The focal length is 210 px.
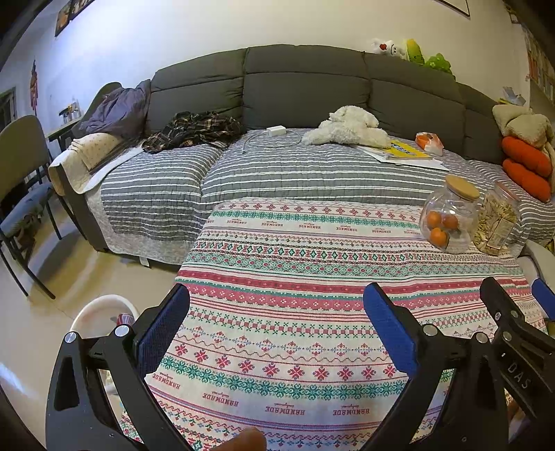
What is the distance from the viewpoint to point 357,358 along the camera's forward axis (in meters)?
0.21

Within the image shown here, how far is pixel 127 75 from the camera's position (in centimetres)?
88.6

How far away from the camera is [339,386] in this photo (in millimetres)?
182

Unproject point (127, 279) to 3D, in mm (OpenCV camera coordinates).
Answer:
(-599, 209, 685)

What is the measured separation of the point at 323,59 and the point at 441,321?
41.31 inches

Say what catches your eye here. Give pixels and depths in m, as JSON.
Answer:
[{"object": "white trash bin", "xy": [103, 312], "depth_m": 0.284}, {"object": "patterned tablecloth", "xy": [277, 277], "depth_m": 0.313}]

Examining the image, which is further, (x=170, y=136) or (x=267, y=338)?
(x=170, y=136)

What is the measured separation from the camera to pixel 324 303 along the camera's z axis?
0.27m

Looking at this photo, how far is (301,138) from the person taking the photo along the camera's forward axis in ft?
2.19

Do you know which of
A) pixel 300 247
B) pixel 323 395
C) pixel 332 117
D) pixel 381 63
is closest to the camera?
pixel 323 395

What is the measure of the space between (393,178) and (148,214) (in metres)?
0.68

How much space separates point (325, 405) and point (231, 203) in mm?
417

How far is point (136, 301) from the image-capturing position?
61.1 cm

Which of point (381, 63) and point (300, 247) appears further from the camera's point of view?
point (381, 63)

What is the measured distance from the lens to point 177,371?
19.3cm

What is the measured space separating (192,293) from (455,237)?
18.95 inches

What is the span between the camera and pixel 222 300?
28.0cm

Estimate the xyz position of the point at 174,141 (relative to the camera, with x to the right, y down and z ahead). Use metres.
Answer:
(-0.372, -0.308, 0.673)
